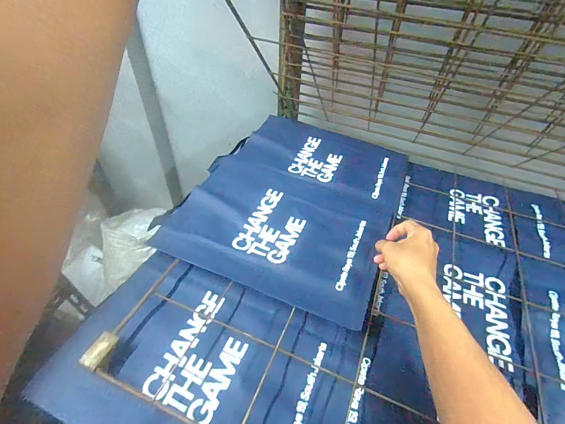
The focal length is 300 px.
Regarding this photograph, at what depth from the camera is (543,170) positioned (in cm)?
60.9

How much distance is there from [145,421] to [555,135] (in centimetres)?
77.7

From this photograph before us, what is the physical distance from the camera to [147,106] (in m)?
1.082

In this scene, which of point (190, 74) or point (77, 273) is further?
point (77, 273)

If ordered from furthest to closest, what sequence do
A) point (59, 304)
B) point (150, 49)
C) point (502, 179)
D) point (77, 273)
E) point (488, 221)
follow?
1. point (77, 273)
2. point (150, 49)
3. point (59, 304)
4. point (502, 179)
5. point (488, 221)

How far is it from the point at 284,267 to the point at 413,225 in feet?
0.654

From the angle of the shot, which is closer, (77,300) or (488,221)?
(488,221)

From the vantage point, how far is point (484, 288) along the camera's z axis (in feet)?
1.580

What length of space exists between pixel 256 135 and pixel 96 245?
1124 mm

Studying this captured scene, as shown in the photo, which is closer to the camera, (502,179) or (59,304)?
(502,179)

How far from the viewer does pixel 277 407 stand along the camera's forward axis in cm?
35.8

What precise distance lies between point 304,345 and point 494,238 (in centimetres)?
40.0

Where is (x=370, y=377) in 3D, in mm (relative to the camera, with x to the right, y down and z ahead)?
(109, 205, 377)

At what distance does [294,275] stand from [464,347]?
22.1cm

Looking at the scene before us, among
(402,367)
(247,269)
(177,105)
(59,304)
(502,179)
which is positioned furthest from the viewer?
(177,105)

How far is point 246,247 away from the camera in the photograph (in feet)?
1.589

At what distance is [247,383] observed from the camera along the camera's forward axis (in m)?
0.374

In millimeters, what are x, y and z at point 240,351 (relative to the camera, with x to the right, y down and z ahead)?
(-56, 183, 401)

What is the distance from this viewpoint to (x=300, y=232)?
0.508 metres

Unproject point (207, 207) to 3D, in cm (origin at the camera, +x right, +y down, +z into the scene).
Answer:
(-13.1, -0.7, 53.3)

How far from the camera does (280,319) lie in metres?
0.429

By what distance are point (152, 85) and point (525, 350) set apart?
1.180 meters

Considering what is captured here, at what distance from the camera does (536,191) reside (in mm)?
630
